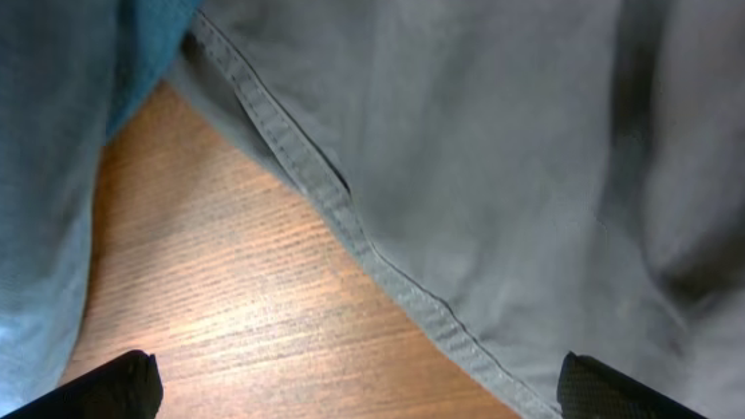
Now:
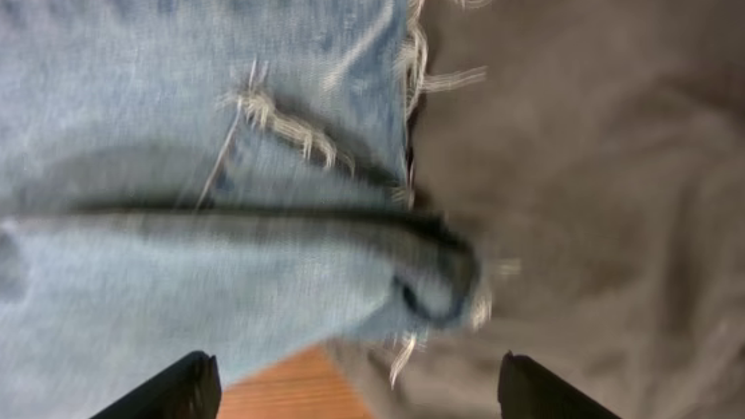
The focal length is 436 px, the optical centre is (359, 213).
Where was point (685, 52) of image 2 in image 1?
out of view
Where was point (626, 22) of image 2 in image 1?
out of view
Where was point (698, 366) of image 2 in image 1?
out of view
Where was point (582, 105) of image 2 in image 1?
out of view
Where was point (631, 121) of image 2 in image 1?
out of view
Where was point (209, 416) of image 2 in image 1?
on the gripper
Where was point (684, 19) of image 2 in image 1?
out of view
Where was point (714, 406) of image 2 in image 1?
out of view
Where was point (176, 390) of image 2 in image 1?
on the gripper
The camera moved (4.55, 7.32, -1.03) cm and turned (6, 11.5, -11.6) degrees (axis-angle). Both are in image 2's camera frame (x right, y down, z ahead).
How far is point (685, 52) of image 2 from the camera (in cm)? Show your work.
Same point in image 1: out of view, so can't triangulate
Estimated depth ≈ 14.0 cm
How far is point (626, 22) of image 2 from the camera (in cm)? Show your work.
Same point in image 1: out of view, so can't triangulate
Estimated depth ≈ 13.8 cm
